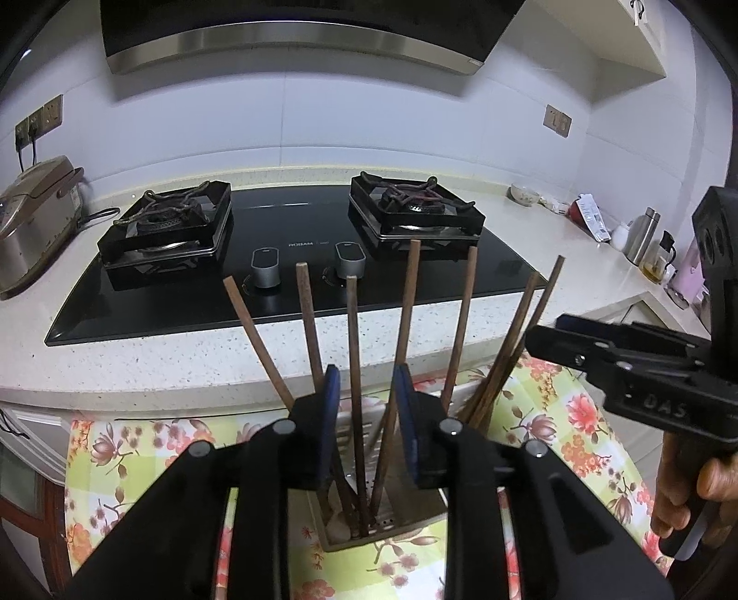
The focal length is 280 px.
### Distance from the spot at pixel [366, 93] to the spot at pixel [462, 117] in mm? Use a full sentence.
In the real scene, the spot at pixel [462, 117] and the spot at pixel [366, 93] are separated by 310 mm, point to point.

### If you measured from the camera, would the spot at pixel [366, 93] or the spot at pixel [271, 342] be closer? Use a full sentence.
In the depth comparison of the spot at pixel [366, 93] and the spot at pixel [271, 342], the closer one is the spot at pixel [271, 342].

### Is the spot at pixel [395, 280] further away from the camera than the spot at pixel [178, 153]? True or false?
false

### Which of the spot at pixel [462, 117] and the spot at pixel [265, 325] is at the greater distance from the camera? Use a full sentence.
Ranking the spot at pixel [462, 117] and the spot at pixel [265, 325] by depth, the farther comes out as the spot at pixel [462, 117].

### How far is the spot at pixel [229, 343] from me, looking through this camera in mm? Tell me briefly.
The depth of the spot at pixel [229, 343] is 260 mm.

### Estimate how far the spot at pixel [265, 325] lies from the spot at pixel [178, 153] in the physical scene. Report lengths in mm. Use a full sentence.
Between the spot at pixel [178, 153] and the spot at pixel [265, 325], the distance is 603 mm.

